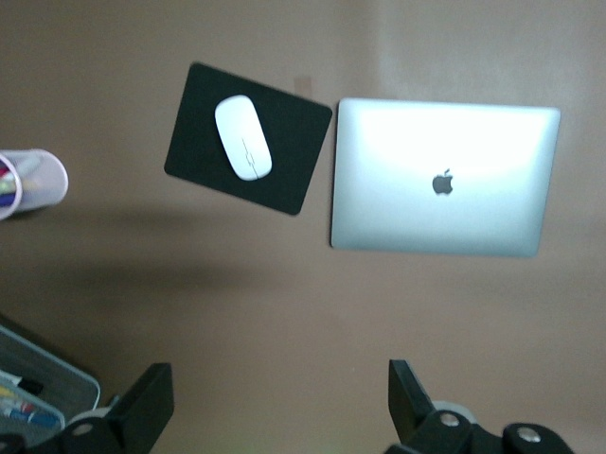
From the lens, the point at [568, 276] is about 54.3 cm away.
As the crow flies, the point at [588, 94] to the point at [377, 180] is 30.4 cm.
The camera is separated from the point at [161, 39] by 49.3 cm.
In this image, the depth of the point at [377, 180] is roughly 51.6 cm.
